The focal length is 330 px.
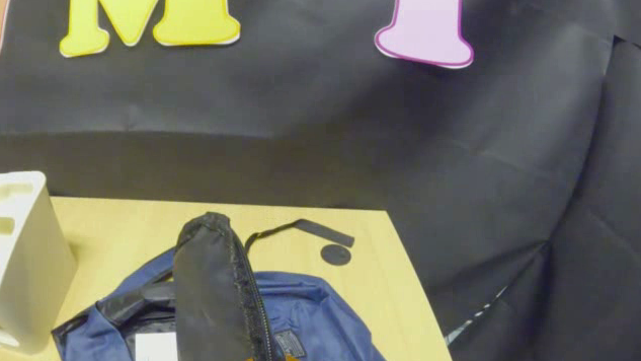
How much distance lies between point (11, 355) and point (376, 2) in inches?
34.03

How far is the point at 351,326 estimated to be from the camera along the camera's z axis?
0.410m

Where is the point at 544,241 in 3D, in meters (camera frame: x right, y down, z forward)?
(0.642, 0.150, 0.778)

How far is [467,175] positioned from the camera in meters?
0.690

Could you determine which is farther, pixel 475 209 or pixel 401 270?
pixel 475 209

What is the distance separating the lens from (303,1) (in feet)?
1.615

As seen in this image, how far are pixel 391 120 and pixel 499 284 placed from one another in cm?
67.3

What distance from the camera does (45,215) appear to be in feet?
1.219

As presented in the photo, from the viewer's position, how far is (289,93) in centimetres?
57.9

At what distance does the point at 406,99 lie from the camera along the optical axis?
59.3 centimetres

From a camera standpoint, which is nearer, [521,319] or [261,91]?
[261,91]

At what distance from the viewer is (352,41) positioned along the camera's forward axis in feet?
1.735

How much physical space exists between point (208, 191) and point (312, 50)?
0.392 m

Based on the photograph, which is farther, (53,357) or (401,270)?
(401,270)

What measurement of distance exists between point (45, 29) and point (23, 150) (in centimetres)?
32.9

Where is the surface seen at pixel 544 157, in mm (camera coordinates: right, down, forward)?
(526, -91, 657)

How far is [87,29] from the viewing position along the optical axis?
18.55 inches

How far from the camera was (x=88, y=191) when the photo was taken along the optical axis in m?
0.644

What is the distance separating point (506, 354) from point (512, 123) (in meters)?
0.734

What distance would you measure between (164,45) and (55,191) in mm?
485

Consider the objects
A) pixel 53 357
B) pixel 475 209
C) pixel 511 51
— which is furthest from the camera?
pixel 475 209

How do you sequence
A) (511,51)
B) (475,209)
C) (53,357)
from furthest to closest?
(475,209), (511,51), (53,357)

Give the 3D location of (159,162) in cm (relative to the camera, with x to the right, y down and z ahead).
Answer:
(-32.3, -5.3, 62.9)
